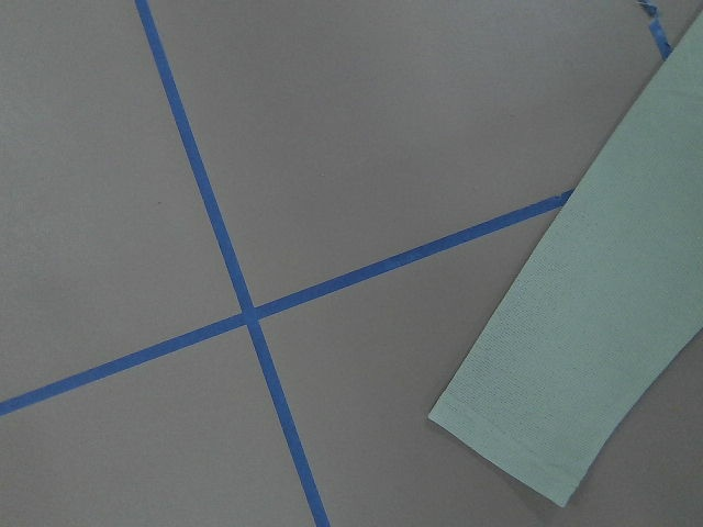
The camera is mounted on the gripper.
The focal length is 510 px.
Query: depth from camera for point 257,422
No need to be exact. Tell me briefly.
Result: 40 centimeters from the camera.
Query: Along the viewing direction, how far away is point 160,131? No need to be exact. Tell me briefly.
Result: Close to 42 centimeters.
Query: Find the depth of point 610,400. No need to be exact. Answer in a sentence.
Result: I'd say 39 centimeters.
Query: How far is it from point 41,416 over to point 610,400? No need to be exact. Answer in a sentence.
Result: I get 44 centimeters.
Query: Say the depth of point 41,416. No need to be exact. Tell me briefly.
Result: Close to 40 centimeters.
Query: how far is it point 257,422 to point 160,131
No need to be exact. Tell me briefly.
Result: Around 25 centimeters, point to point.
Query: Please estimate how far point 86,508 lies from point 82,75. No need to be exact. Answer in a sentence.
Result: I'd say 35 centimeters.
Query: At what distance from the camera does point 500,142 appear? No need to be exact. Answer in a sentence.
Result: It's 42 centimeters away.
